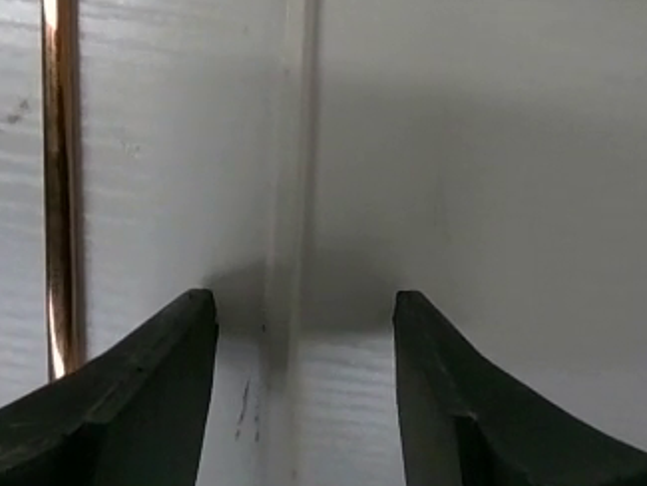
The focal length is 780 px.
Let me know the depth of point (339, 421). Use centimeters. Close to 16.1 cm.
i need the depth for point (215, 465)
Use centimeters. 16.4 cm, roughly.
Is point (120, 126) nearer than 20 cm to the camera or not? yep
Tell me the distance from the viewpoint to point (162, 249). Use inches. It's roughly 5.8 in from the lens.
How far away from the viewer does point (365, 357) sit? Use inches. Point (365, 357) sits about 6.1 in away.
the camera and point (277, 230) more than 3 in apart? yep
